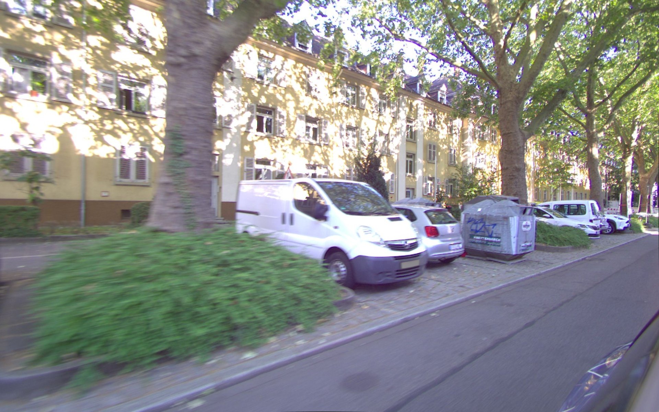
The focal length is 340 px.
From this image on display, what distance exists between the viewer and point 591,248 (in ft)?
39.1

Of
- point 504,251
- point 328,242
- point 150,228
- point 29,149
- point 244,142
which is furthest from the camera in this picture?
point 244,142

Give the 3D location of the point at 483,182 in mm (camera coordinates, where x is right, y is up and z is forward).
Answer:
(13988, 1684, 30007)

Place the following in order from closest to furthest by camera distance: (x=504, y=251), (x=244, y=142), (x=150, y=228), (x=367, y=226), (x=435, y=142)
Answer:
(x=150, y=228) → (x=367, y=226) → (x=504, y=251) → (x=244, y=142) → (x=435, y=142)

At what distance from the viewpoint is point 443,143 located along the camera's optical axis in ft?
103

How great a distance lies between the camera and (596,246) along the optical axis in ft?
40.7

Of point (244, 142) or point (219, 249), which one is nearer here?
point (219, 249)

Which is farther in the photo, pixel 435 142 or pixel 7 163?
pixel 435 142

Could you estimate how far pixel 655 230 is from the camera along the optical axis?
2062 centimetres

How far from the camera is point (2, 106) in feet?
40.7

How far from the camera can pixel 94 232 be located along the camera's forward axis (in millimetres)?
11271

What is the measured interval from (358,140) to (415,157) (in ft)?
22.2

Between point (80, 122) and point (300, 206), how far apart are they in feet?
40.3

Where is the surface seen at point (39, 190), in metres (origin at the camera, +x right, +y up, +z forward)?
(-10.95, 0.42, 13.07)

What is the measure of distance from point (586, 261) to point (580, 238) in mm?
2437

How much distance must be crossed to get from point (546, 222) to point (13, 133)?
1988 cm

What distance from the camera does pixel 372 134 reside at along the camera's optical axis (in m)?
20.8

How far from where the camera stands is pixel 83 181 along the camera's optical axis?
45.4 ft

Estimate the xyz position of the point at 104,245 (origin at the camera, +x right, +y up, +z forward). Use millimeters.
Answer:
(-3020, -572, 4656)

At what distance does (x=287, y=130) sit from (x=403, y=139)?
11042mm

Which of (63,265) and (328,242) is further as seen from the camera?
(328,242)

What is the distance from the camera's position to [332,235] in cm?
591

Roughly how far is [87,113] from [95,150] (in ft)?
4.74
